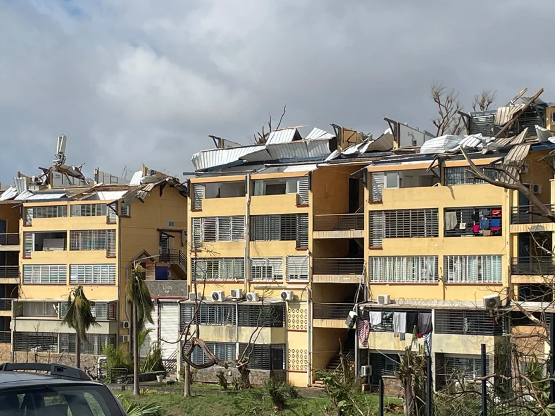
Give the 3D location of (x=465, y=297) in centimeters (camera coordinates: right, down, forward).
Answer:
(738, 351, 3514)

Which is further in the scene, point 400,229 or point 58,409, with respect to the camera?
point 400,229

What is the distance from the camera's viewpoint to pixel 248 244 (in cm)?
4099

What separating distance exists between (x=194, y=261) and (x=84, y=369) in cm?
816

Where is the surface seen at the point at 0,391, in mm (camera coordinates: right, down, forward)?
(-2285, 1519, 7356)

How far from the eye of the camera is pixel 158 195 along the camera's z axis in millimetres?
49149

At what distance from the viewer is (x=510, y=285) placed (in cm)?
3388

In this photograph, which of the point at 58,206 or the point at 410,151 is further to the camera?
the point at 58,206

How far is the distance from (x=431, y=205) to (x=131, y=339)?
17.4m

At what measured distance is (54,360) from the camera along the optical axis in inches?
1840

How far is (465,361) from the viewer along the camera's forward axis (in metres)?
33.9

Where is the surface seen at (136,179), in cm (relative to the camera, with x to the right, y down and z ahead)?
(-824, -166, 5229)

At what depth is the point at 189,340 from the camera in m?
40.5

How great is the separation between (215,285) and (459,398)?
2895 cm

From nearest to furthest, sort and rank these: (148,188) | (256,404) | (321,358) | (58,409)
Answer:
1. (58,409)
2. (256,404)
3. (321,358)
4. (148,188)

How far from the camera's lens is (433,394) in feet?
51.6

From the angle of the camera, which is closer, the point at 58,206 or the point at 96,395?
the point at 96,395

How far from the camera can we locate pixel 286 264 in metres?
39.9

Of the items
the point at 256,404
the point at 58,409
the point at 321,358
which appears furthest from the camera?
the point at 321,358

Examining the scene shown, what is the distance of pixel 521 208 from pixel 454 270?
3.61 meters

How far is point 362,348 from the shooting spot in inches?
1448

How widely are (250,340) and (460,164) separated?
1221 cm

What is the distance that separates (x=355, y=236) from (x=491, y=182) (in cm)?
2884
